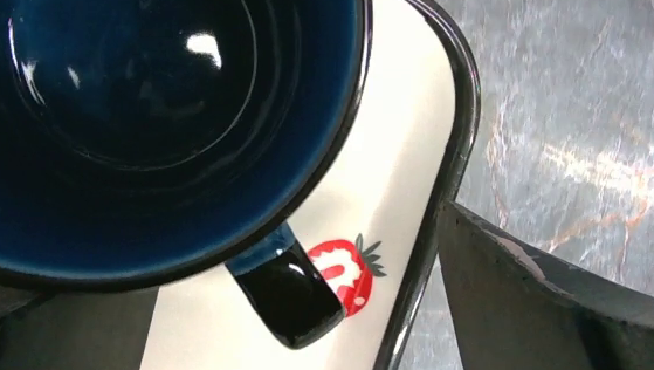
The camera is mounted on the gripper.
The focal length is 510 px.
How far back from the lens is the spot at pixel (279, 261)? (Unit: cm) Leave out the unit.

10.1

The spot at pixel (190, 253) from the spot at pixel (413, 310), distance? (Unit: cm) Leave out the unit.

12.9

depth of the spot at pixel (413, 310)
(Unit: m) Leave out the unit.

0.198

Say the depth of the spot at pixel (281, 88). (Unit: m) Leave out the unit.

0.124

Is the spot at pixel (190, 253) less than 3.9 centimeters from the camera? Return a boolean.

false

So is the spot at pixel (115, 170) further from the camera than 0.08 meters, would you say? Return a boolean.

true

